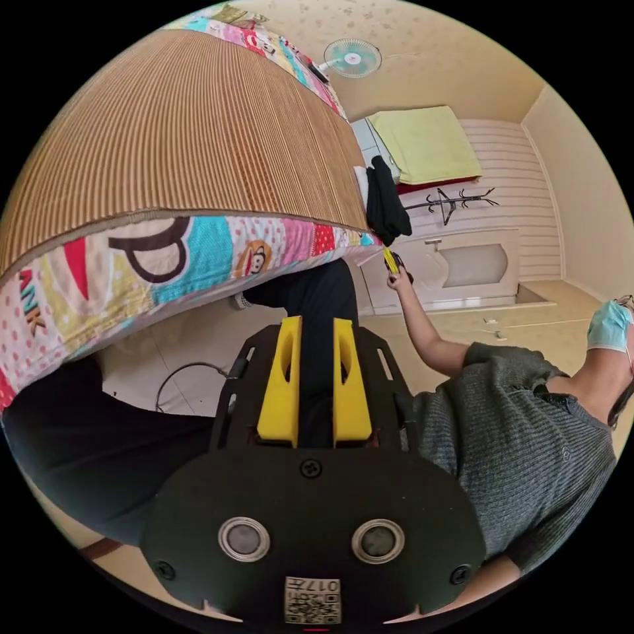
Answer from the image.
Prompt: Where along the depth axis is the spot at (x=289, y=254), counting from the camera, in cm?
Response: 46.4 centimeters

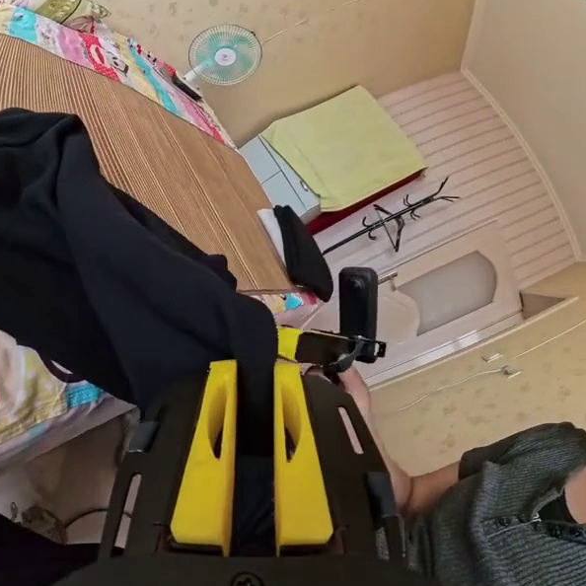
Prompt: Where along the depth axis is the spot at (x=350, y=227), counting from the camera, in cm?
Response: 337.5 centimeters

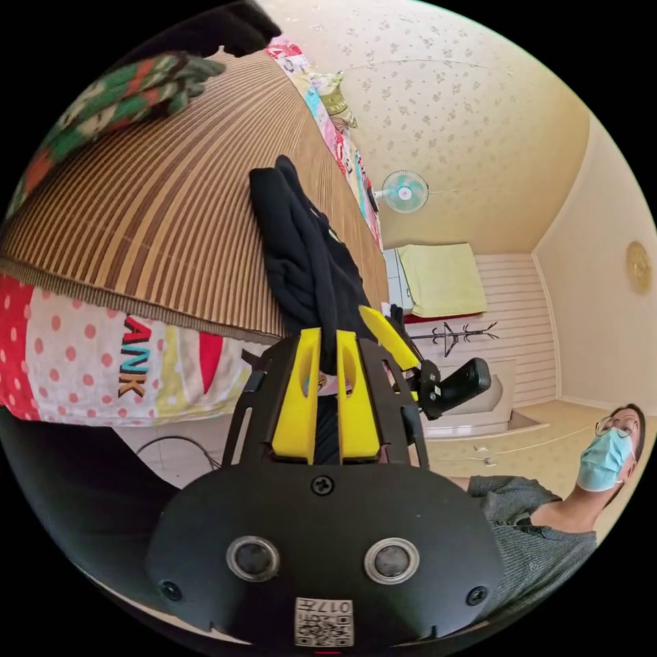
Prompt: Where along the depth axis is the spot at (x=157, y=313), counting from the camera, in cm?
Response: 15.6 centimeters

